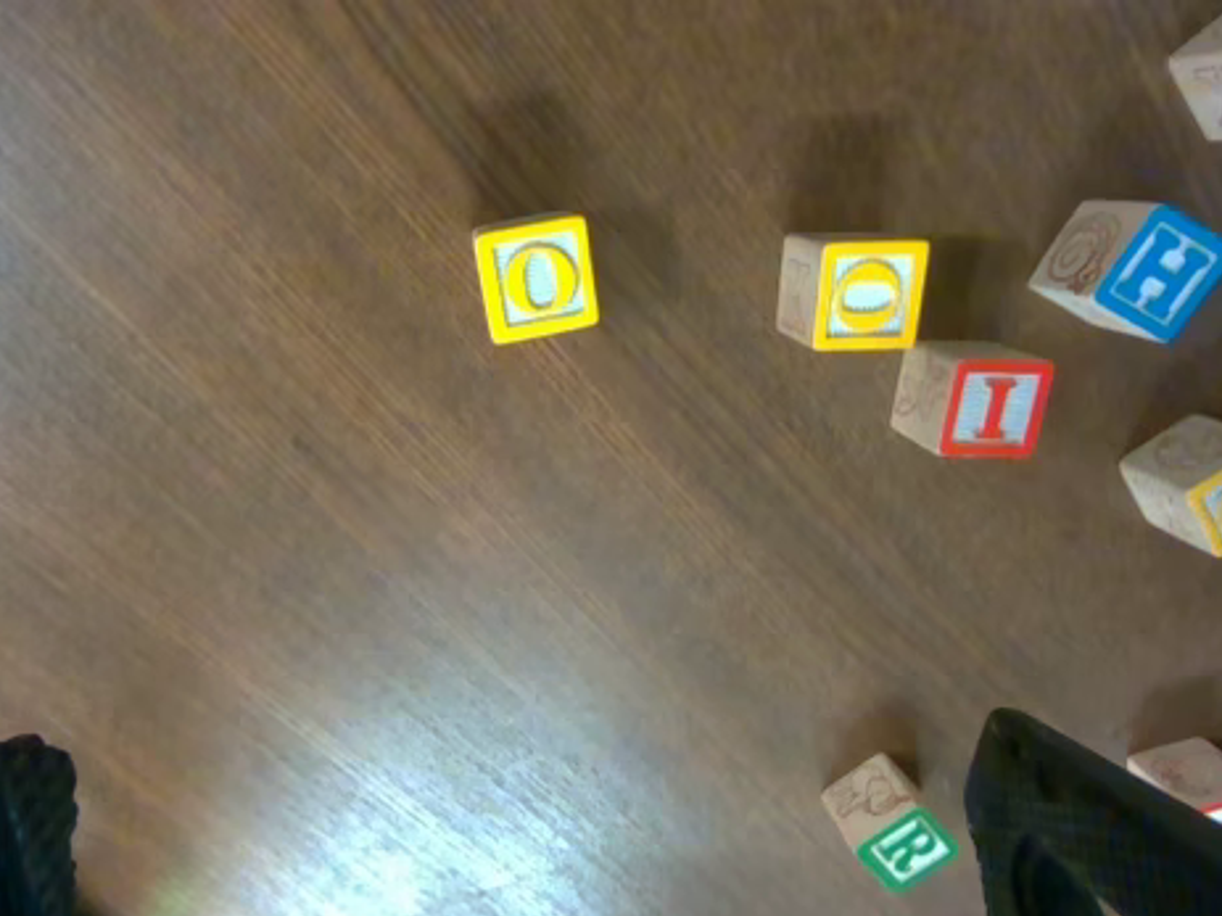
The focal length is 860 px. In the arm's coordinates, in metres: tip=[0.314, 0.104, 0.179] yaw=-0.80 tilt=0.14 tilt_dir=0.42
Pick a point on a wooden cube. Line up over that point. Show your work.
Wooden cube: at (1212, 484)
Going straight down, the gripper lands at: (463, 391)
Offset right in the image ~ 0.234 m
Offset up in the image ~ -0.022 m
Image right, in the arm's axes = (cos(yaw), sin(yaw)) = (cos(-0.80), sin(-0.80)) = (0.697, -0.717)
Image up, in the arm's axes = (-sin(yaw), cos(yaw)) = (0.717, 0.697)
Move = offset right * image right + offset up * image up = 0.234 * (0.697, -0.717) + (-0.022) * (0.717, 0.697) = (0.147, -0.183) m
Goal = tip + move = (0.314, 0.104) + (0.147, -0.183) = (0.461, -0.079) m
Distance to move = sqrt(0.147**2 + (-0.183)**2) = 0.235 m
Already lined up (within 0.02 m)? 0.235 >= 0.02, so no
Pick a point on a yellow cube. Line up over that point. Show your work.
Yellow cube: at (531, 252)
Going straight down, the gripper lands at: (463, 391)
Offset right in the image ~ 0.018 m
Offset up in the image ~ 0.046 m
Image right, in the arm's axes = (cos(yaw), sin(yaw)) = (cos(-0.80), sin(-0.80)) = (0.697, -0.717)
Image up, in the arm's axes = (-sin(yaw), cos(yaw)) = (0.717, 0.697)
Move = offset right * image right + offset up * image up = 0.018 * (0.697, -0.717) + 0.046 * (0.717, 0.697) = (0.046, 0.019) m
Goal = tip + move = (0.314, 0.104) + (0.046, 0.019) = (0.360, 0.123) m
Distance to move = sqrt(0.046**2 + 0.019**2) = 0.050 m
Already lined up (within 0.02 m)? 0.050 >= 0.02, so no
